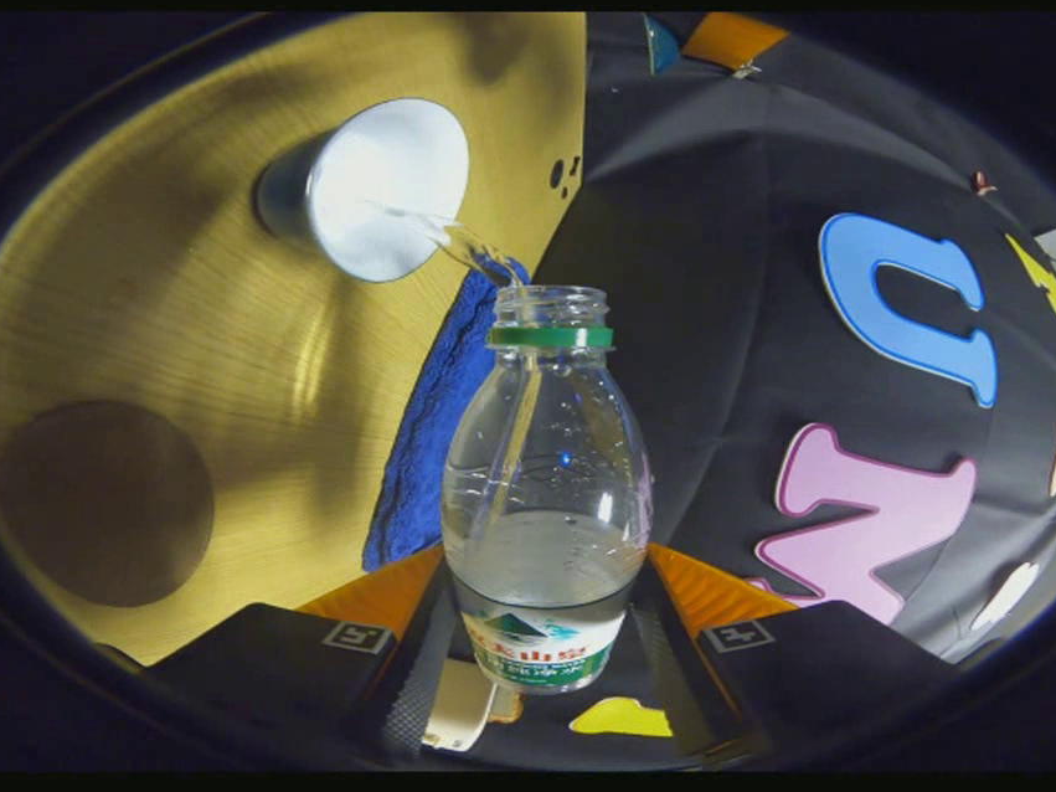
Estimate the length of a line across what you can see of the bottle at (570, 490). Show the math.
Real size ~ 6.1 cm
Edges: (443, 486), (650, 494)
Apparent size = sqrt((650 - 443)**2 + (494 - 486)**2) = 207 px
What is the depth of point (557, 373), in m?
0.10
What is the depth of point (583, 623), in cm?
10.4
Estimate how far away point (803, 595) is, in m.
0.34
